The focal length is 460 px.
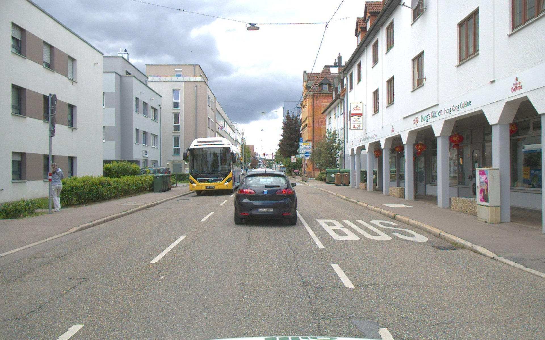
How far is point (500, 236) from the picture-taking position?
10.1 m

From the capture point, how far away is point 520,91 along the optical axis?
11283mm

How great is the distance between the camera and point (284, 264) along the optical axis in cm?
736

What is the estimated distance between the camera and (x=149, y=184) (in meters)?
28.9

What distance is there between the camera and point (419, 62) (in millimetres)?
19271

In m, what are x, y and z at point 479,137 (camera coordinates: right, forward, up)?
(8.38, 18.95, 1.16)

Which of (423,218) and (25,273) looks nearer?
(25,273)

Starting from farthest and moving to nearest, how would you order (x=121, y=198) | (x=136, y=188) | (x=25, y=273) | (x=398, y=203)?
(x=136, y=188), (x=121, y=198), (x=398, y=203), (x=25, y=273)

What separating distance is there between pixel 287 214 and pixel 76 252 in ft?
16.7

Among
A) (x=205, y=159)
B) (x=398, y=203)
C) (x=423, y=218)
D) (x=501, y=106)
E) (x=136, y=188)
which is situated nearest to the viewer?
(x=501, y=106)

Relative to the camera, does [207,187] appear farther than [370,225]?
Yes

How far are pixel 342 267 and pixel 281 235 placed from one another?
3314mm

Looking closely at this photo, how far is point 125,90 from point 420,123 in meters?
29.9

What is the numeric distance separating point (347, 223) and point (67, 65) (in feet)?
71.0

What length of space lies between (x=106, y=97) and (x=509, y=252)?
37095 millimetres

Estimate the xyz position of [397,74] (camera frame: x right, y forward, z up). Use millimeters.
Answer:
(5934, 22504, 4333)

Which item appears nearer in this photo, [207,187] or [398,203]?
[398,203]

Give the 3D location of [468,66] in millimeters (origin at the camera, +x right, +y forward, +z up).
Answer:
(5986, 14335, 3001)

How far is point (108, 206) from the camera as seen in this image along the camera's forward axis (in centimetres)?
1847

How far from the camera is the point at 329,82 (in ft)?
215

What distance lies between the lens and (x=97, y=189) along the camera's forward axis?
19.8m

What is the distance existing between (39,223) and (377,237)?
912cm

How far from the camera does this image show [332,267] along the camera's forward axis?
727 cm
